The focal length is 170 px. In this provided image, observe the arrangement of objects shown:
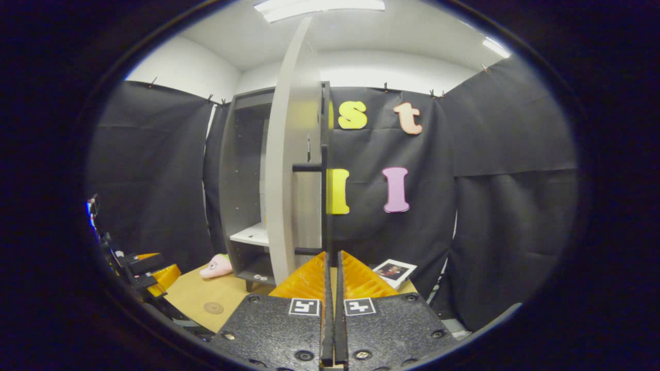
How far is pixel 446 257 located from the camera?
0.69 m

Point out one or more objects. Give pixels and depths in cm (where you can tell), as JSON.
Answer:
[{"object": "pink plush toy", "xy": [216, 267], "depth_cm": 52.0}, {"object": "small photo card", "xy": [394, 271], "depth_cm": 52.5}, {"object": "cabinet door", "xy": [289, 169]}, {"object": "dark bar handle", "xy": [324, 201]}]

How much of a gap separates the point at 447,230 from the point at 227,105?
5.929 feet

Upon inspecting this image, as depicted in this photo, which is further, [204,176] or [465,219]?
[204,176]

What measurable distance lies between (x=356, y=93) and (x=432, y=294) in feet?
4.96

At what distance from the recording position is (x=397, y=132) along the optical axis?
2.516 feet

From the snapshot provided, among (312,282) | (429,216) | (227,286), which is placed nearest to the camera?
(312,282)

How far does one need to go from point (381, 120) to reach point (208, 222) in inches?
52.41

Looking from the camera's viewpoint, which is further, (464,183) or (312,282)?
(464,183)

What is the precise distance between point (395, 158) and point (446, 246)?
596 millimetres

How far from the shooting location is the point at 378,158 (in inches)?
30.54

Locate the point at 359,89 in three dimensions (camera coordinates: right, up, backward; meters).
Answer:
(0.168, 0.670, -0.804)

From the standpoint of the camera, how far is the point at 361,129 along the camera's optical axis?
2.628 ft

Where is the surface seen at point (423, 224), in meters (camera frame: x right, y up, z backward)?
(0.453, -0.195, -0.705)

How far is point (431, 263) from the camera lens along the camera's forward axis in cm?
68.1

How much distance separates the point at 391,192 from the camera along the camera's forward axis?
0.76 meters

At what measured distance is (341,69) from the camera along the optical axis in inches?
35.48

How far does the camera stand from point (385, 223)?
0.75m
